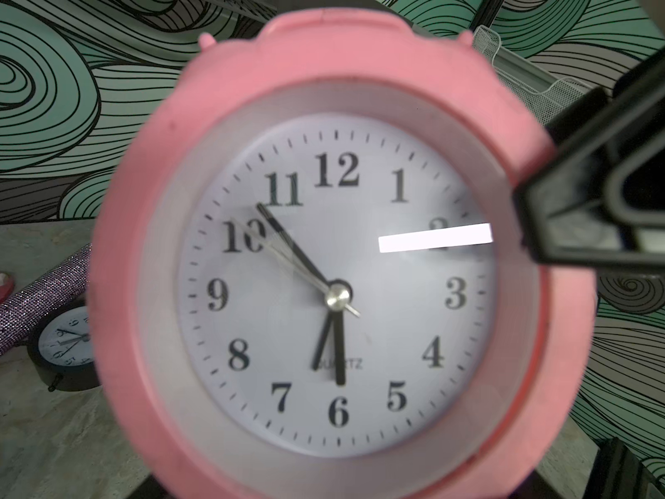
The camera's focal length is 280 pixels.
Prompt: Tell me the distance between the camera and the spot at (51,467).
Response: Around 26 centimeters.

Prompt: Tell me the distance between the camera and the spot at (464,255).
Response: Around 7 centimeters.

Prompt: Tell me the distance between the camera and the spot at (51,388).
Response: Around 29 centimeters.

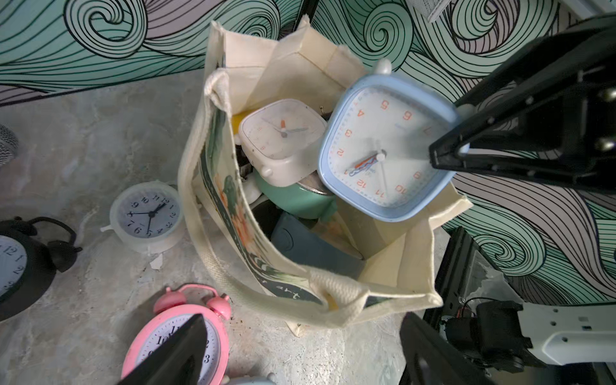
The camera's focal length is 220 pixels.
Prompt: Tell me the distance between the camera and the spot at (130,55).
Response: Around 40 centimeters.

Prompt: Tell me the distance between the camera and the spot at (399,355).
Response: Around 39 centimeters.

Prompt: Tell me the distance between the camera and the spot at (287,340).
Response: Around 33 centimeters.

